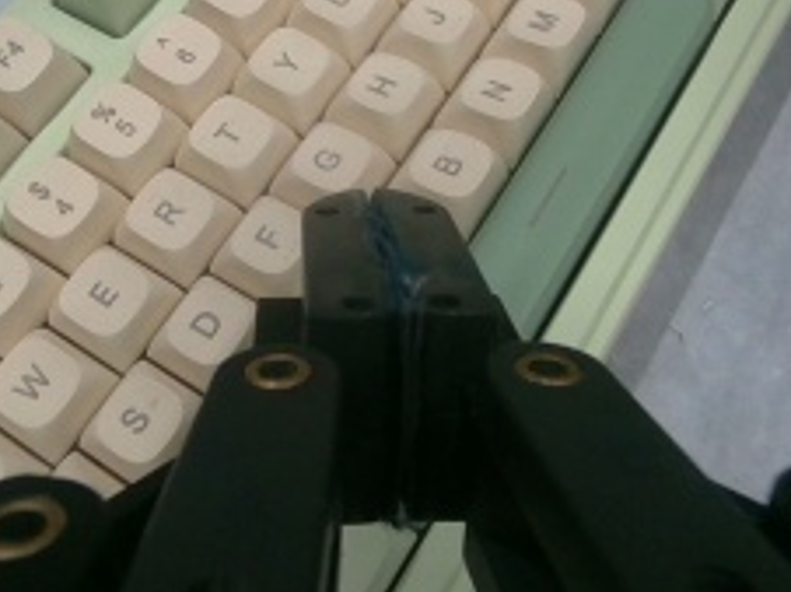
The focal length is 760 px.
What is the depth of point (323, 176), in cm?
13.6
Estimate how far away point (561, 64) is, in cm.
14.5
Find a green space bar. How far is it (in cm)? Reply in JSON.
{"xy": [544, 225], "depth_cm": 13.0}
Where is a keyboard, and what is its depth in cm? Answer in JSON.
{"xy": [481, 47], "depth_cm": 15.2}
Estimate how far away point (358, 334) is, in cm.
8.4
